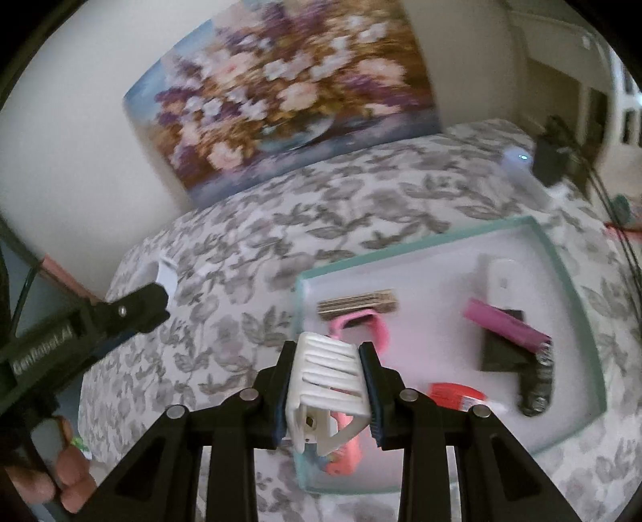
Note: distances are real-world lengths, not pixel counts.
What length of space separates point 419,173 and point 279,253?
248mm

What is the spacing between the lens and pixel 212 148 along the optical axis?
1.419 ft

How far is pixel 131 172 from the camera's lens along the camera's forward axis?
19.62 inches

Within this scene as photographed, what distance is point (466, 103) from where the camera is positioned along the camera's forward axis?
1.183ft

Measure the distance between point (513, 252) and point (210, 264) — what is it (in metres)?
0.462

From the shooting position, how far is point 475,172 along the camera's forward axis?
0.974ft

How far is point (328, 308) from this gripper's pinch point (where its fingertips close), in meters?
0.123

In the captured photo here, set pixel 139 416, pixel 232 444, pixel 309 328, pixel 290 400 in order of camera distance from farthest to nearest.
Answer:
pixel 139 416
pixel 309 328
pixel 290 400
pixel 232 444

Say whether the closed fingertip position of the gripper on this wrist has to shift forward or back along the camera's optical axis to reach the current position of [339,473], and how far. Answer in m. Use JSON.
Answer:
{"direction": "forward", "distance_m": 0.034}

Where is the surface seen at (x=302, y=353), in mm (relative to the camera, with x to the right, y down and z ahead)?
(-9, 30, 101)

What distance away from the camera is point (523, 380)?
0.492 ft

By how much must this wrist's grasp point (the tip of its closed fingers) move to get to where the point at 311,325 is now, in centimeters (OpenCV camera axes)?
(-1.6, 1.1, 14.1)

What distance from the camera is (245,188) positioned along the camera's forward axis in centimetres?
51.0

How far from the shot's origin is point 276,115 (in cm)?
38.2

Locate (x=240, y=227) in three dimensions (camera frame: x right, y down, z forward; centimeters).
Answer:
(-15.7, -10.4, 43.4)

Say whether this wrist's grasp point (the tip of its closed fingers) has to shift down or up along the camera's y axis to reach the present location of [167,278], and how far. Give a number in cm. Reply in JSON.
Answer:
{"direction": "up", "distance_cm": 3.9}

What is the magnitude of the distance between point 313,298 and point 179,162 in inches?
18.52

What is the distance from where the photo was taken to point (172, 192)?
1.902 feet

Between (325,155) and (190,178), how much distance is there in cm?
32.5

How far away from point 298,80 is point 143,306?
43.2 cm

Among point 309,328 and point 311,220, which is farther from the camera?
point 311,220

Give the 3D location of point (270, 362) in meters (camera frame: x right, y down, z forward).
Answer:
(-0.063, 0.091, 0.269)

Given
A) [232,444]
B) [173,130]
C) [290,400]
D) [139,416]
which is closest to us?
[232,444]

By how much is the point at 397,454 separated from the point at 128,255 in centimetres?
97.4

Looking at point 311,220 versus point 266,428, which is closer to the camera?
point 266,428

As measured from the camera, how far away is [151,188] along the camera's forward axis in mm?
558

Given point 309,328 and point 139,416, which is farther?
point 139,416
